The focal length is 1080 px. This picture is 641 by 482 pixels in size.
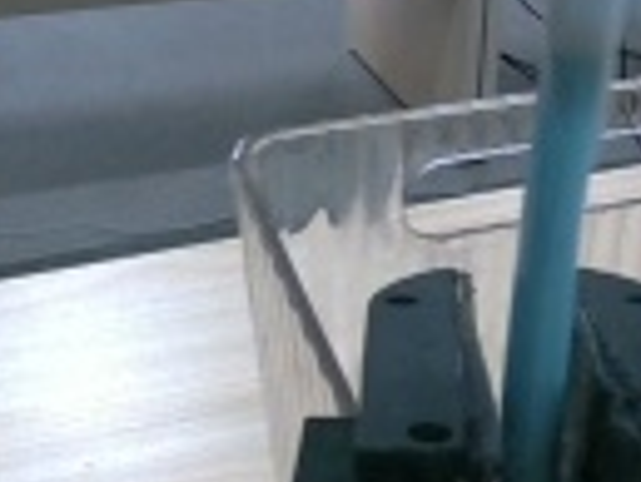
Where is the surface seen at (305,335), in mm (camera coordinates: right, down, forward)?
(-1, 9, 108)

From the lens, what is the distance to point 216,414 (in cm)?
28.2

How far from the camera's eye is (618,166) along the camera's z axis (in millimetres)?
181

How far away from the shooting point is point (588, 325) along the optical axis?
91 mm

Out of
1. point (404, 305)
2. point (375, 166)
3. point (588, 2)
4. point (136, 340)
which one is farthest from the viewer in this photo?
point (136, 340)

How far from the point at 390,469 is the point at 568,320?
2.0 centimetres

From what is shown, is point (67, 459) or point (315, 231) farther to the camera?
point (67, 459)

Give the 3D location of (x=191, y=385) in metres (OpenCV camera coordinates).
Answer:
(-0.034, 0.039, 0.293)

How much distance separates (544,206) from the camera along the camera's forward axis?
79 mm

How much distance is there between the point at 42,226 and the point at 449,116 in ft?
5.015

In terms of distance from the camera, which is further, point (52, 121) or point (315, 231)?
point (52, 121)

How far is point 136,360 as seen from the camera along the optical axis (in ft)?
1.000

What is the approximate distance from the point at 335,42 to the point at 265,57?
0.518 feet

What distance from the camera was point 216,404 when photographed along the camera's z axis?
28.6 centimetres

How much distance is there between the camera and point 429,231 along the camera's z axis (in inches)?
6.79

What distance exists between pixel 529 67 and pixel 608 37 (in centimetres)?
204.8

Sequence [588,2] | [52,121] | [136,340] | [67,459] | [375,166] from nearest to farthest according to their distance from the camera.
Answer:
[588,2]
[375,166]
[67,459]
[136,340]
[52,121]

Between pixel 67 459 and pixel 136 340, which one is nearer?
pixel 67 459

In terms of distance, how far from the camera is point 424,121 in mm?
164

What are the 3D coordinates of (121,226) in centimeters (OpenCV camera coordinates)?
(-28.8, -2.0, 163.2)

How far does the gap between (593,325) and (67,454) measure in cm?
20.3

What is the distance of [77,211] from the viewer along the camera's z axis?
167.0cm

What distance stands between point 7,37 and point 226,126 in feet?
2.036
